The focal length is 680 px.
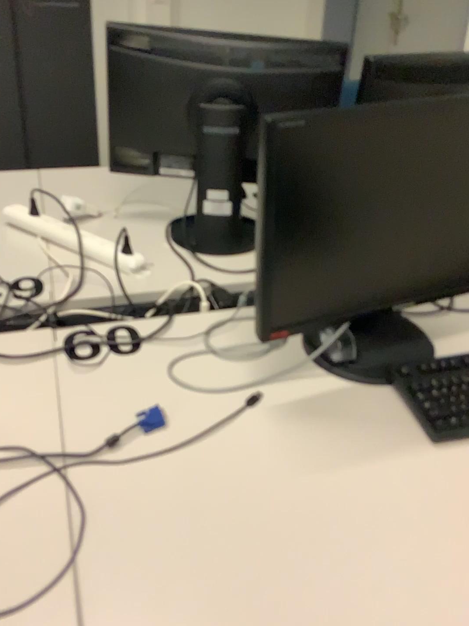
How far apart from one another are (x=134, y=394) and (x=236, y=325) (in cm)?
28

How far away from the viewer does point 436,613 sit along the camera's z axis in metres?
0.84

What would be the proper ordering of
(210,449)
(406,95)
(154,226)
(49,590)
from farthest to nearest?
1. (154,226)
2. (406,95)
3. (210,449)
4. (49,590)

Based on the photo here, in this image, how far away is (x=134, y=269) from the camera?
60.5 inches

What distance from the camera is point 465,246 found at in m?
1.22

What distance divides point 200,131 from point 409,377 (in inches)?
28.0

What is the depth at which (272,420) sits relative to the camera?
1.12 meters

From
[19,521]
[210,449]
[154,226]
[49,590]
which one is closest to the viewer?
[49,590]

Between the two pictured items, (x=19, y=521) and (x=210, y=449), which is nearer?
(x=19, y=521)

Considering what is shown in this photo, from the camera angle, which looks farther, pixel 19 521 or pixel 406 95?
pixel 406 95

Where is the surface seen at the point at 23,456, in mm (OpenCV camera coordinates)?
(-310, 209, 1029)

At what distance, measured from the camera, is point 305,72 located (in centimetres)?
154

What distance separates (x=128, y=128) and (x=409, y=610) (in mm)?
1196

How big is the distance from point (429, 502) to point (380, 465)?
0.29 feet

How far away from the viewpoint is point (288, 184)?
995mm

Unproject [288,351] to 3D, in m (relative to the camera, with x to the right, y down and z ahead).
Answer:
(0.10, 0.07, 1.26)

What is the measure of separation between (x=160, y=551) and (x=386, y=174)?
64 cm

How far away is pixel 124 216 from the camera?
176cm

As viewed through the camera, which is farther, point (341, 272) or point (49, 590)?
point (341, 272)

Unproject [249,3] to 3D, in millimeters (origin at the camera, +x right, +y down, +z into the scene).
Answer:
(85, -1780, 3829)

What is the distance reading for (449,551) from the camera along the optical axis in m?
0.92

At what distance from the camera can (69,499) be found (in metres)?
0.96

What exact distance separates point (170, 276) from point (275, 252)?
0.53m
